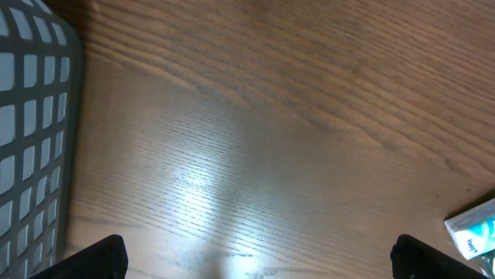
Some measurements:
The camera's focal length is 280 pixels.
> How far are the tips of the gripper jaws from the green packet at (487, 226)?
A. 688 mm
B. 363 mm
B.
